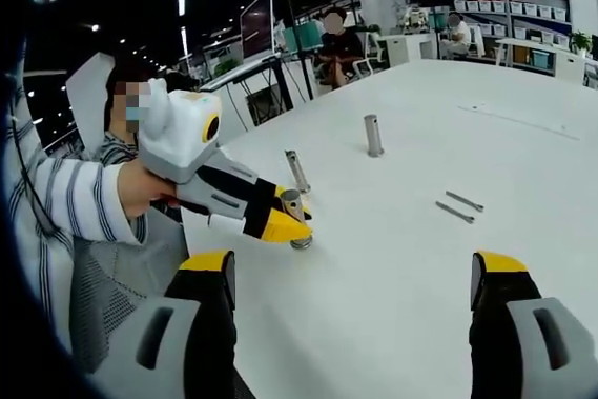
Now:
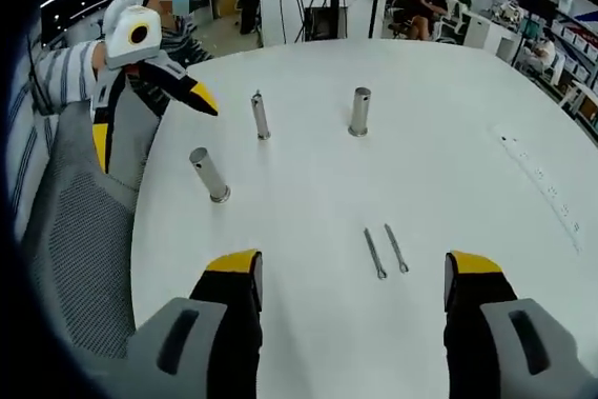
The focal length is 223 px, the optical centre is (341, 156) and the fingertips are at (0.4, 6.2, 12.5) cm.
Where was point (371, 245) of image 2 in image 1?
[447, 208]
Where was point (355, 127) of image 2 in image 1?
[374, 149]
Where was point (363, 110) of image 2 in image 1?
[375, 131]
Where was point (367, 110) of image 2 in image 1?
[378, 131]
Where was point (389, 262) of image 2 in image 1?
[468, 210]
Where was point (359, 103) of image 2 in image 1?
[372, 127]
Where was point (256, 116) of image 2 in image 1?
[295, 172]
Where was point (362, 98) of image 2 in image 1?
[372, 121]
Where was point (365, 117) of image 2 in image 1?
[378, 137]
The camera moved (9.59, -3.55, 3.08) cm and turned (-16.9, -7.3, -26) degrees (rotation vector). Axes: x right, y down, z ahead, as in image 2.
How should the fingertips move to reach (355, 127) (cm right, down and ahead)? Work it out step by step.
Match in image 1: (374, 149)
Lens distortion: small
Corrected for the turn = (374, 149) rotated by (16.9, 7.3, 26) degrees = (420, 105)
Shift in x = 420 - 355 = 65 px
Pixels from centre = 420 - 341 = 79 px
Depth = (focal length × move right - pixels from centre × move ahead) / shift = (223 × 9.59 - 79 × 3.08) / 65 = (2138.57 - 243.32) / 65 = 1895.25 / 65 = 29.2 cm
Right of the camera = (x - centre x) × depth / focal length = (355 - 341) × 29.2 / 223 = 1.8 cm
Down from the camera = (y - centre y) × depth / focal length = (127 - 156) × 29.2 / 223 = -3.8 cm
From the fingertips = (right, down, depth) - fingertips = (1.8, -3.8, 29.2) - (0.4, 6.2, 12.5) = (1.4, -10.0, 16.7) cm
Would closing now pinch that exact spot? no
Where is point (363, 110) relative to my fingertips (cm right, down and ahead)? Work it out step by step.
Match in image 1: (375, 131)
Lens distortion: small
Corrected for the turn = (375, 131) rotated by (16.9, 7.3, 26) degrees = (432, 87)
Shift in x = 432 - 363 = 69 px
Pixels from centre = 432 - 341 = 91 px
Depth = (focal length × move right - pixels from centre × move ahead) / shift = (223 × 9.59 - 91 × 3.08) / 69 = (2138.57 - 280.28) / 69 = 1858.29 / 69 = 26.9 cm
Right of the camera = (x - centre x) × depth / focal length = (363 - 341) × 26.9 / 223 = 2.7 cm
Down from the camera = (y - centre y) × depth / focal length = (110 - 156) × 26.9 / 223 = -5.5 cm
From the fingertips = (right, down, depth) - fingertips = (2.7, -5.5, 26.9) - (0.4, 6.2, 12.5) = (2.3, -11.7, 14.4) cm
Would closing now pinch that exact spot? no
